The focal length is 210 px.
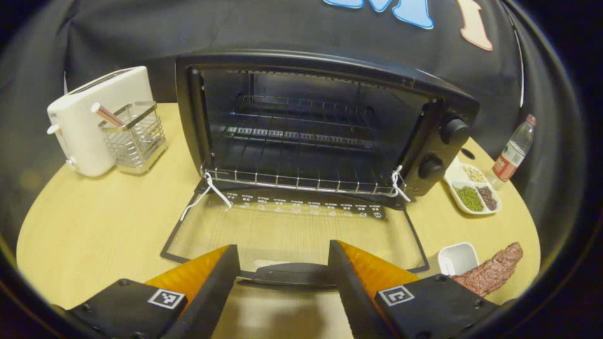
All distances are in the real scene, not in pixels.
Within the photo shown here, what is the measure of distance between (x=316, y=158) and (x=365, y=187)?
0.321ft

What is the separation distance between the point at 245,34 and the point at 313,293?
1.935 feet

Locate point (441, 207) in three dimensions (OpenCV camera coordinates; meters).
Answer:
(0.239, 0.077, 0.282)

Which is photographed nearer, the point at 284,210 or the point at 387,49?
the point at 284,210

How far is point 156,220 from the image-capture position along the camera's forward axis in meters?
0.211

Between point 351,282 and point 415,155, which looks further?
point 415,155

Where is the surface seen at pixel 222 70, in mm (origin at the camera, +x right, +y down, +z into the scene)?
(-70, -102, 154)

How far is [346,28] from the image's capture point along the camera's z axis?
15.53 inches

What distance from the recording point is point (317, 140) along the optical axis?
12.66 inches

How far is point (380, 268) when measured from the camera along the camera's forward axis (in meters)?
0.102

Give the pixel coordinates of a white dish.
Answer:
[458, 257]

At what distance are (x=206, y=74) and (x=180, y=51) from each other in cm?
39.3

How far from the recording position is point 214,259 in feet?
0.373

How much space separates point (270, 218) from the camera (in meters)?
0.246

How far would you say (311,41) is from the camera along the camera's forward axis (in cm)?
41.9

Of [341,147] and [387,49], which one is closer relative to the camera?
[341,147]

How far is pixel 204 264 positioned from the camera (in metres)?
0.105

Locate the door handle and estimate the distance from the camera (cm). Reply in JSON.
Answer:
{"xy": [285, 274], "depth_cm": 15.6}

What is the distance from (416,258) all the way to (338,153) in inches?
8.50
